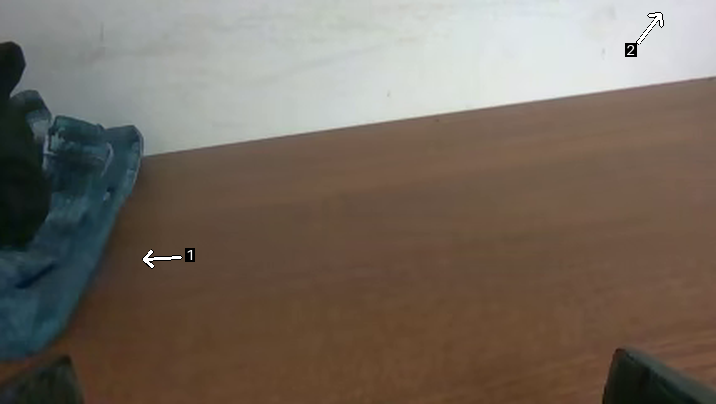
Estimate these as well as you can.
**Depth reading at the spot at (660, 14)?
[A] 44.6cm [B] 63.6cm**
[B] 63.6cm

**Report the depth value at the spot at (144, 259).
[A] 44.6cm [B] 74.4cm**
[A] 44.6cm

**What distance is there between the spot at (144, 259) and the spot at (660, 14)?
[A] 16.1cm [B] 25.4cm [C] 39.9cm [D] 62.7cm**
[D] 62.7cm

